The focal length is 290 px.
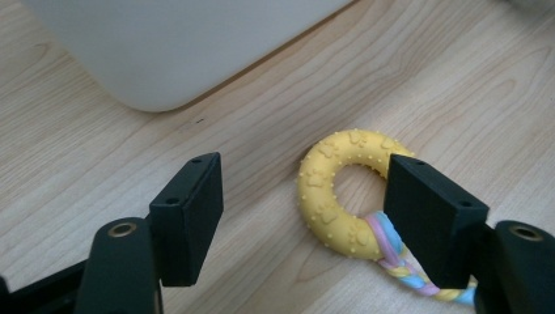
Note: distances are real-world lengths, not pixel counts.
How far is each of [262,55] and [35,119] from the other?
14.4 cm

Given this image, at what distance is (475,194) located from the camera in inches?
6.54

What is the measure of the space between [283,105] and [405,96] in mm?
83

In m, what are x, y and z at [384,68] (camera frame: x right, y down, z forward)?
(0.075, -0.062, 0.198)

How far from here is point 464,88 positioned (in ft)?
0.639

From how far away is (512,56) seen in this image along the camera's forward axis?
0.207 m

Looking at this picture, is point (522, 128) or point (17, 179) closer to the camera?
point (17, 179)

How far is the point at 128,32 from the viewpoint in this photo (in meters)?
0.120

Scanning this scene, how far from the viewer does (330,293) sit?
5.63 inches

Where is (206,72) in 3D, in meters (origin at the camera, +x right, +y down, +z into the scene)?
(-0.040, -0.048, 0.160)

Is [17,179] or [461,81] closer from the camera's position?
[17,179]

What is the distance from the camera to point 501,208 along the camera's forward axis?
163 mm

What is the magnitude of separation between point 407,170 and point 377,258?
2.57 inches

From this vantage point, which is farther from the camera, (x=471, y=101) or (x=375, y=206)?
(x=471, y=101)

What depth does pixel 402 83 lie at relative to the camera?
0.637 ft

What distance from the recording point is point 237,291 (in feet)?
0.466

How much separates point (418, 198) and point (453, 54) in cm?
17.5
